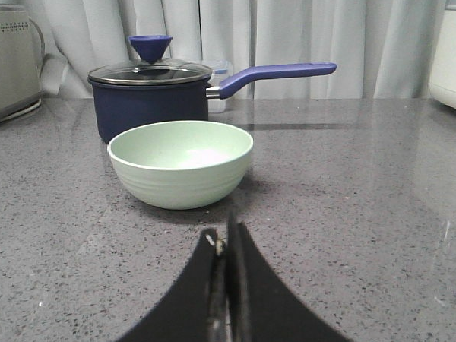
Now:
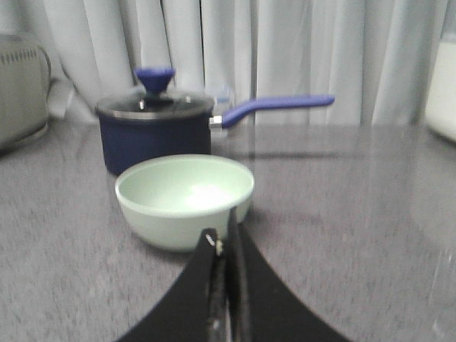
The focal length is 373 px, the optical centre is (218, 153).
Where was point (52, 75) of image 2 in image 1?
[46, 51]
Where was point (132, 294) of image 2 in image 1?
[125, 249]
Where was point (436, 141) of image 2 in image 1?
[440, 113]
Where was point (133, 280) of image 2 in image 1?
[126, 236]
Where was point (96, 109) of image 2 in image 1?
[89, 77]
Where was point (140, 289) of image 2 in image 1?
[133, 244]
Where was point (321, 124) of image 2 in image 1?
[322, 97]
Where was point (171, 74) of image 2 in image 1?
[166, 39]
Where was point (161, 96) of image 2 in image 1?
[157, 64]
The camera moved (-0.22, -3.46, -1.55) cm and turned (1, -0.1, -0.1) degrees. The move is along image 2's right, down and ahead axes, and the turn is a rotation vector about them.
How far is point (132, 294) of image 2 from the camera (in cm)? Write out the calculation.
Same point in image 1: (125, 249)
Lens distortion: small
Without the rotation = (125, 249) rotated by (-1, 0.1, 0.1) degrees = (125, 256)
Disparity in y = 256 − 294 = -38 px
Pixels from centre = 256 − 153 = 103 px
Depth = (focal length × move down − pixels from centre × move ahead) ÷ disparity = (373 × (-3.46) − 103 × (-1.55)) ÷ (-38) = (-1290.58 − (-159.65)) ÷ (-38) = -1130.93 ÷ (-38) = 29.8 cm
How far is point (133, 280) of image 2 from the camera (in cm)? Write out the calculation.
Same point in image 1: (126, 236)
Lens distortion: small
Without the rotation = (126, 236) rotated by (-1, 0.1, 0.1) degrees = (126, 243)
Disparity in y = 243 − 280 = -37 px
Pixels from centre = 243 − 153 = 90 px
Depth = (focal length × move down − pixels from centre × move ahead) ÷ disparity = (373 × (-3.46) − 90 × (-1.55)) ÷ (-37) = (-1290.58 − (-139.5)) ÷ (-37) = -1151.08 ÷ (-37) = 31.1 cm
